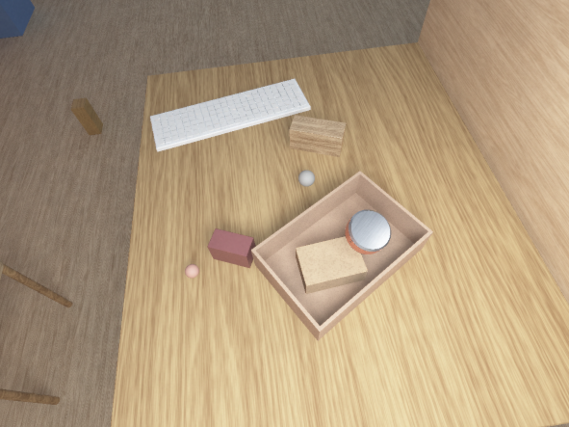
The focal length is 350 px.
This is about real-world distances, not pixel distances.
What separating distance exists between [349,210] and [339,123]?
0.220m

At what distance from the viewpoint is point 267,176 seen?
34.56 inches

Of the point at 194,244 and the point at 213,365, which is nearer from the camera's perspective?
the point at 213,365

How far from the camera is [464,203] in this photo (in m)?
0.816

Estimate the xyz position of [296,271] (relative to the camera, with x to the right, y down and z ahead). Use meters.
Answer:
(0.024, 0.121, 0.743)

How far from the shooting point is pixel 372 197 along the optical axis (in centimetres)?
79.3

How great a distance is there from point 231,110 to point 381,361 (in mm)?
726

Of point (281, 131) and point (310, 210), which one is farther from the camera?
point (281, 131)

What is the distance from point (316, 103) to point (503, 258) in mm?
609

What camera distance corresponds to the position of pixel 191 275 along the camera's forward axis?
2.383 feet

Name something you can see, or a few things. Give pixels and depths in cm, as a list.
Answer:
- box [329,265]: 69.3 cm
- block [317,135]: 85.5 cm
- keyboard [227,114]: 97.4 cm

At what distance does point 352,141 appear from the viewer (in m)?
0.928

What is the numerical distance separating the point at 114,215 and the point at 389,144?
1.451 meters

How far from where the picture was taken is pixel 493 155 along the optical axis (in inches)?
33.68

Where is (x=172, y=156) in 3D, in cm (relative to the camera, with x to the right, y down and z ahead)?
(-29.4, -14.9, 92.4)

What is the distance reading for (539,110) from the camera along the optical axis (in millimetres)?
696

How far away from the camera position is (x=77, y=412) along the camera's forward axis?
4.403 ft
